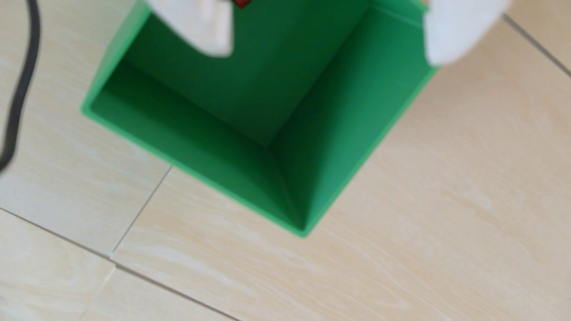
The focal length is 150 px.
**Question:** Let me know the depth of the surface at [343, 316]. In centimeters, please. Digits only.
**Answer:** 31.3

**Question:** Let me know the depth of the surface at [354, 314]. In centimeters, please. Digits only.
**Answer:** 31.5

**Question:** Report the point-to-point distance between the surface at [354, 314] and the surface at [343, 316]. In centimeters, please. Digits only.
**Answer:** 3.0

